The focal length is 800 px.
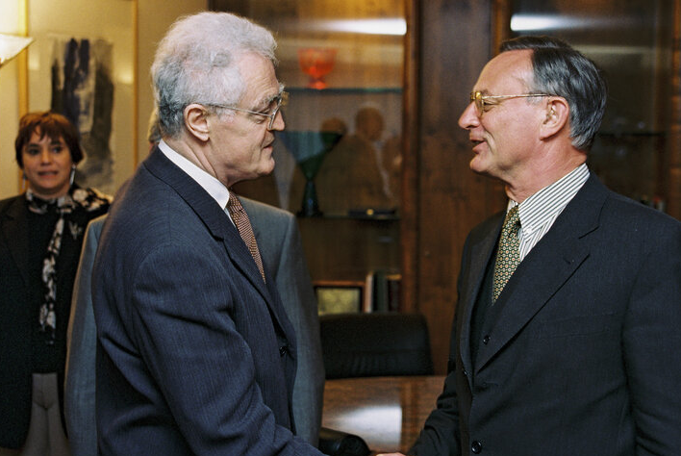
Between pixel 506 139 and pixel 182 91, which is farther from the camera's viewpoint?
pixel 506 139

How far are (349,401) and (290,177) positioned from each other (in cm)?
169

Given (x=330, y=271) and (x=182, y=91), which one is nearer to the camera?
(x=182, y=91)

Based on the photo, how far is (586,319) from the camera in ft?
5.05

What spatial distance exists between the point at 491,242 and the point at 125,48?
2817mm

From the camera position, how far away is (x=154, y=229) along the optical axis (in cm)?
136

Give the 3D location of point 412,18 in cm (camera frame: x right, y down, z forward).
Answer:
(35, -103, 394)

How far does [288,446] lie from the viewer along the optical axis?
4.64 feet

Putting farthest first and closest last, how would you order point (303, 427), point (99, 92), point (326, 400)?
1. point (99, 92)
2. point (326, 400)
3. point (303, 427)

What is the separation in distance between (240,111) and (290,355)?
0.50 metres

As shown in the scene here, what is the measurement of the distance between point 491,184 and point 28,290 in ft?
7.33

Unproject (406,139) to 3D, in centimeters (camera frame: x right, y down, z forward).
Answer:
(33, -45, 405)

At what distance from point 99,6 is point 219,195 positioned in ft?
9.14

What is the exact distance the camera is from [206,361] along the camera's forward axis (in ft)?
4.33

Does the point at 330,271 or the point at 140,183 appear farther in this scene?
the point at 330,271

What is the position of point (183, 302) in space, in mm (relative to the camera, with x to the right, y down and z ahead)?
(-259, 123, 1311)

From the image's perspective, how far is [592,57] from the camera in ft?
14.1

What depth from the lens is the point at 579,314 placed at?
60.9 inches

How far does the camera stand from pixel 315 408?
7.53 ft

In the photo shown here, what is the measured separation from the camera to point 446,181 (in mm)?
4045

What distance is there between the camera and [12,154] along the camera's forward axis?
364cm

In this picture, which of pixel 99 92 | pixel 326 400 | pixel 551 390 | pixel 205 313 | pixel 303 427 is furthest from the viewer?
pixel 99 92

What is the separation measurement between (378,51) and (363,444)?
8.31 feet
